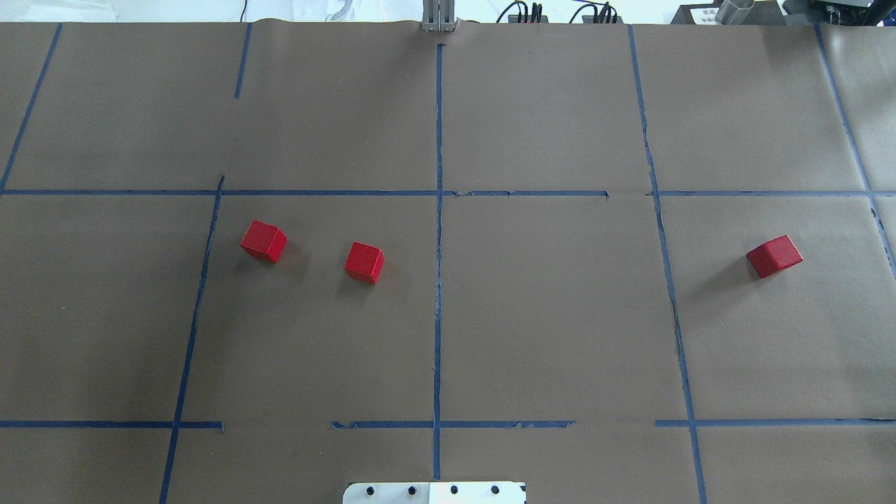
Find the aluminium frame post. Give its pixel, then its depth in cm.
(438, 15), 99.2 cm
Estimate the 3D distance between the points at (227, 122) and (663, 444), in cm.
95.2
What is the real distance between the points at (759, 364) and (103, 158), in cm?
121.0
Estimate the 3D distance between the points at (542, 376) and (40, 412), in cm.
78.2
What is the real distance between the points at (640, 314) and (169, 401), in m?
0.769
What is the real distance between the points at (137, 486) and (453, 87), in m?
0.860
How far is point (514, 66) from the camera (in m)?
1.001
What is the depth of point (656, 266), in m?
0.851
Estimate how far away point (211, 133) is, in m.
0.934
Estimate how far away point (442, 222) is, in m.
0.874
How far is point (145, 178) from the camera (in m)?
0.900
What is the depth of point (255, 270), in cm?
84.1
